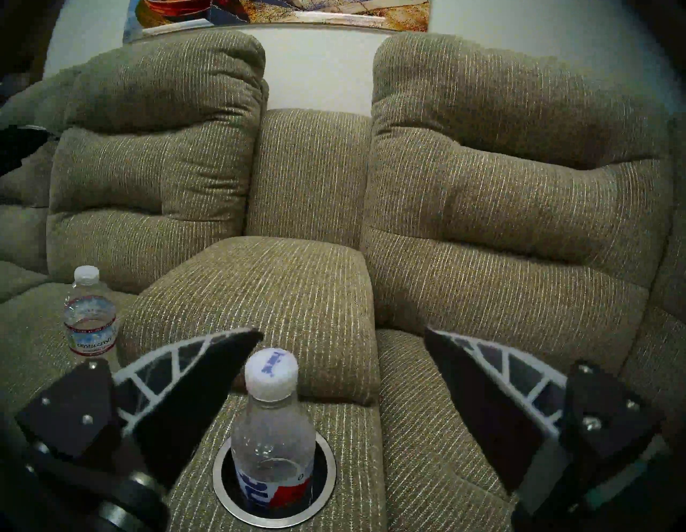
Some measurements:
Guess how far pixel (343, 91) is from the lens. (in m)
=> 0.850 m
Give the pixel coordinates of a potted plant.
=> This photo doesn't show any potted plant.
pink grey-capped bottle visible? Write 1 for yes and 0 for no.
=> 0
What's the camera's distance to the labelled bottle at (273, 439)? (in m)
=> 0.167 m
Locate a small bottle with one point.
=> (89, 316)
